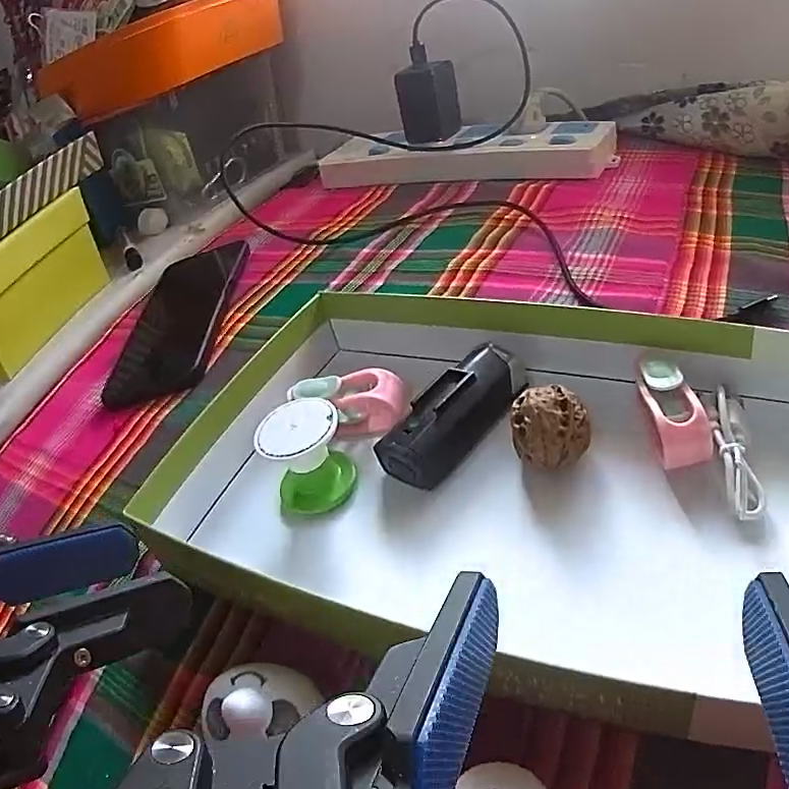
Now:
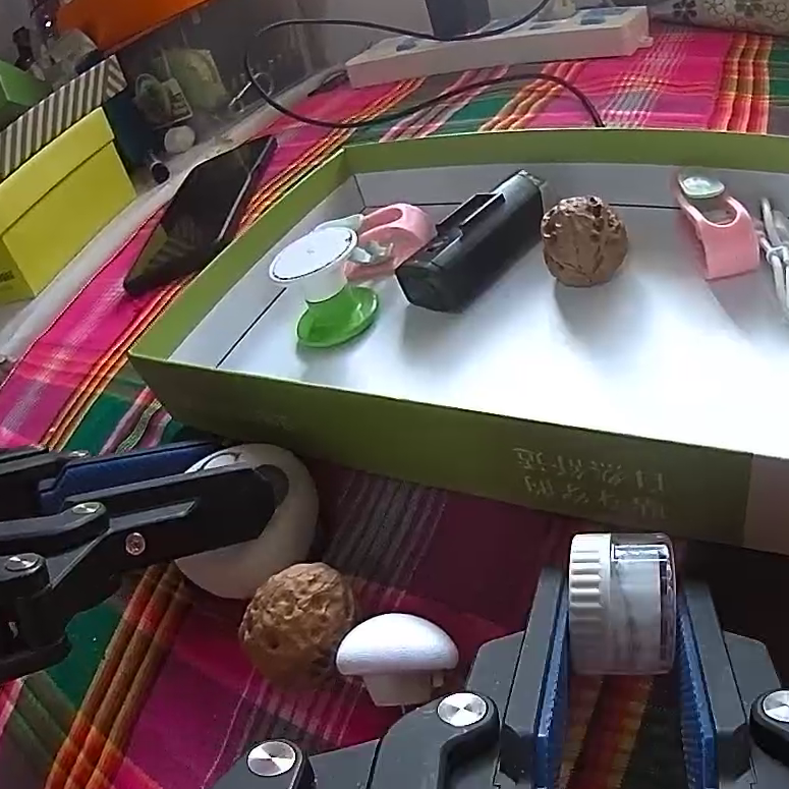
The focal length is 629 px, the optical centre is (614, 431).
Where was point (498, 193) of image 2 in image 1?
[469, 371]
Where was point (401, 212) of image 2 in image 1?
[377, 379]
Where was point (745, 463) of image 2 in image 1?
[690, 701]
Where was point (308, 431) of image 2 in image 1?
[300, 614]
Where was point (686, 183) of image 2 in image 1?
[648, 370]
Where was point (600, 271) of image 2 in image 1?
[564, 462]
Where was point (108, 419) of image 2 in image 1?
hidden
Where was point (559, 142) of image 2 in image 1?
[528, 313]
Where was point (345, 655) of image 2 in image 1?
out of view
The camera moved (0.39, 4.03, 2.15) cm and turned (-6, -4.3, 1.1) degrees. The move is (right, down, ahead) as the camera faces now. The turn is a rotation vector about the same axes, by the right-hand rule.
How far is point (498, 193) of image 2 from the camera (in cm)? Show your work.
Match in image 1: (469, 371)
Lens distortion: too large to triangulate
Depth by eye: about 21.4 cm
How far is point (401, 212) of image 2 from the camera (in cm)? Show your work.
Match in image 1: (377, 379)
Lens distortion: too large to triangulate
Depth by eye: about 22.4 cm
